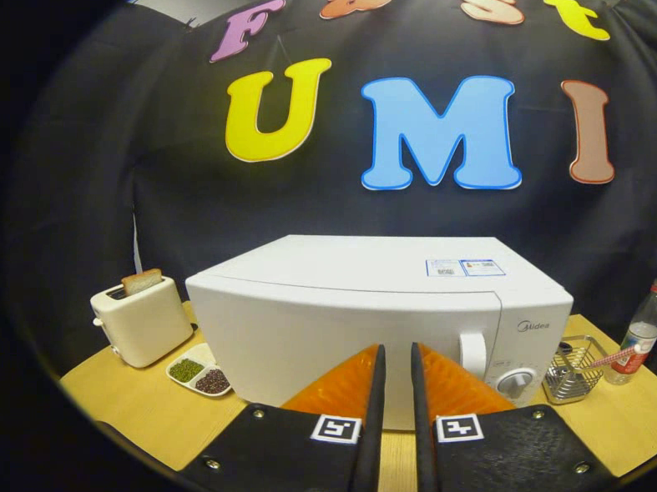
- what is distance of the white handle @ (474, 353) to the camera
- 17cm
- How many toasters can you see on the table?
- One toaster.
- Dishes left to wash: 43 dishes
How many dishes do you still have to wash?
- I still have 43 dishes left to wash.
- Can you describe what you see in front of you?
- A white microwave sits on a wooden table with a toaster and a divided dish to its left, a wire basket and a bottle to its right, and colorful letters on a black backdrop behind it.
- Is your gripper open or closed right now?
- My gripper is slightly open, with a narrow gap between the fingers.
